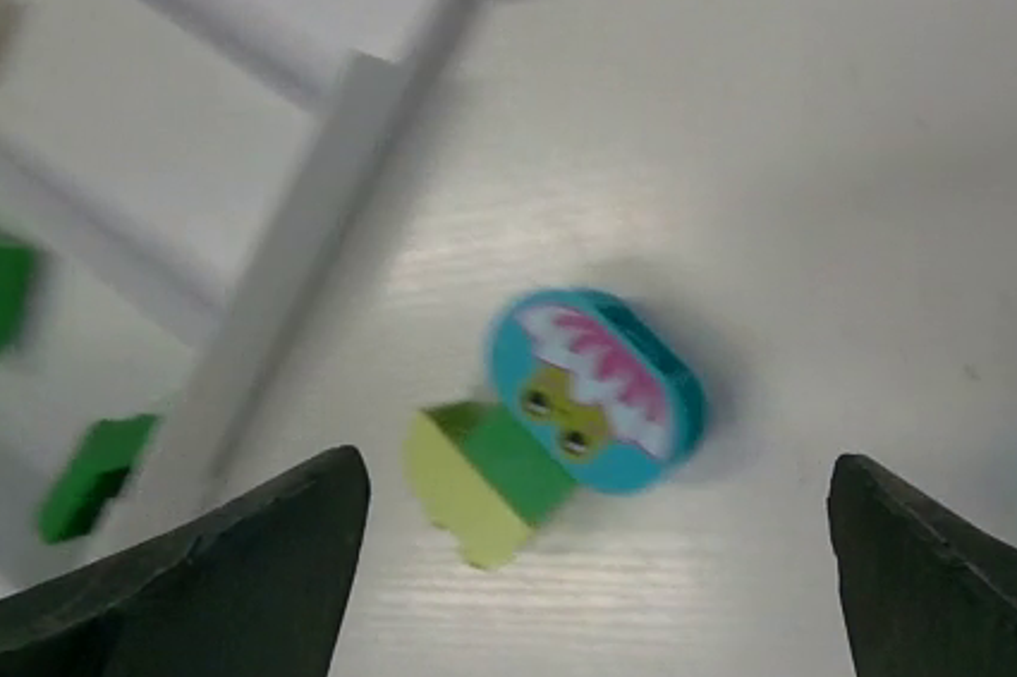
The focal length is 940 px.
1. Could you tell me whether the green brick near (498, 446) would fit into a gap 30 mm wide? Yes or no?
Yes.
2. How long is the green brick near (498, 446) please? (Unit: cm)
Roughly 3.3 cm at its longest.
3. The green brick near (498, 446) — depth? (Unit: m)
Roughly 0.262 m from the viewpoint.
